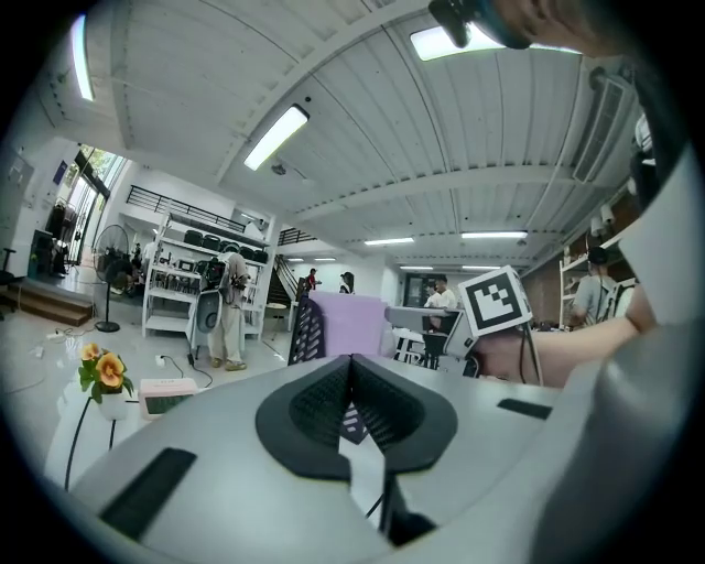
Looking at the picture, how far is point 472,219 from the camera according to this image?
9.163 ft

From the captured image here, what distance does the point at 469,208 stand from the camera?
2.485 meters

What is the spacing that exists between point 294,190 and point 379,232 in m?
2.388

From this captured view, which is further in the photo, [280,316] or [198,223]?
[280,316]

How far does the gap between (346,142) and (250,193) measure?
2.380 meters

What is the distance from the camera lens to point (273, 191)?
115.27 inches

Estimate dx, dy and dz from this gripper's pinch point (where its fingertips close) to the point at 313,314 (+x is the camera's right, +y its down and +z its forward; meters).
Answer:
(-0.104, 0.046, 0.313)

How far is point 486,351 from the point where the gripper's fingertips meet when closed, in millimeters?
159

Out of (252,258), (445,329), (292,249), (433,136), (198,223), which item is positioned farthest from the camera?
(292,249)

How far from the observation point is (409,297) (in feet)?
18.508

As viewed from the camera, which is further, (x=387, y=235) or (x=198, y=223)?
(x=387, y=235)

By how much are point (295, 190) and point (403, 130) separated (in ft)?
7.110

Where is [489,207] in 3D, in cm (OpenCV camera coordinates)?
(244.0, -120.8, 227.5)

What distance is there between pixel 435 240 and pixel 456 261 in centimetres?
150.7

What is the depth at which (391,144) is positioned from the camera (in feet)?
5.419

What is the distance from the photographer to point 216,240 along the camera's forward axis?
229.0 centimetres

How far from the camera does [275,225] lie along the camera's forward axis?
3.484 meters

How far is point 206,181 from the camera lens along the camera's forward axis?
2.236 metres

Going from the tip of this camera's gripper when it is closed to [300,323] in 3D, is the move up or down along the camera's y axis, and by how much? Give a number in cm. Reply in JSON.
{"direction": "down", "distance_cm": 7.8}

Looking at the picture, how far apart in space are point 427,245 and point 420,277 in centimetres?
156.4

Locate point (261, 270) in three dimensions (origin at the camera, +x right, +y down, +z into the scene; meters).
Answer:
(-1.819, -0.127, 3.191)

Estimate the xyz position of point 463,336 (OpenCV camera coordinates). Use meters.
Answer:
(0.130, 0.069, 0.163)

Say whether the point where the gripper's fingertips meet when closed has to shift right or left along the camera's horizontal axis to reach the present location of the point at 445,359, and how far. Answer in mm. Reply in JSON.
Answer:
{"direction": "right", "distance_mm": 121}

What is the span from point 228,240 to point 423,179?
3390 millimetres

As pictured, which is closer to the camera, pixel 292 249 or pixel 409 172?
pixel 409 172

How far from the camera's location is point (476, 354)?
16.0 cm

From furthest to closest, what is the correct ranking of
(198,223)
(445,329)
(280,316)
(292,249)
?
(292,249) → (280,316) → (198,223) → (445,329)
